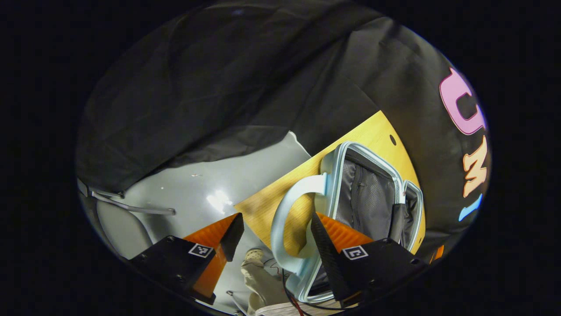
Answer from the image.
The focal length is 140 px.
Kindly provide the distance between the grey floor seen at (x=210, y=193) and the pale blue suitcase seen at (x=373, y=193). around 851 mm
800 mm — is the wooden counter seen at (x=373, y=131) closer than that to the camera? yes
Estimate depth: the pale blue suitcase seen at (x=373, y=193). around 234 mm
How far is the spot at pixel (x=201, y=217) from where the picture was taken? around 718 mm
